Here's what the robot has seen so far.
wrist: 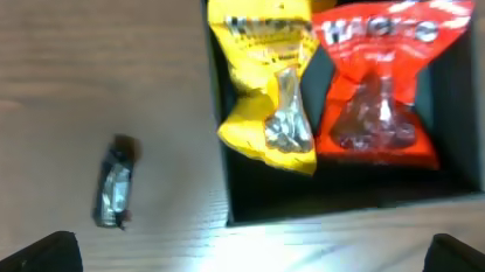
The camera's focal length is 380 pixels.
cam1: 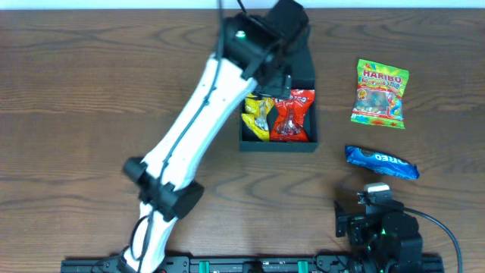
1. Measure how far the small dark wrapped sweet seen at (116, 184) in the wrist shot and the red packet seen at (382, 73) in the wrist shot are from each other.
~9.7 inches
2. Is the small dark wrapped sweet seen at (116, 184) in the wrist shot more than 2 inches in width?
No
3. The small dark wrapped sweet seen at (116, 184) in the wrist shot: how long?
That's around 3.4 inches.
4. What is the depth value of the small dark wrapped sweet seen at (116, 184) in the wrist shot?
Depth: 13.5 inches.
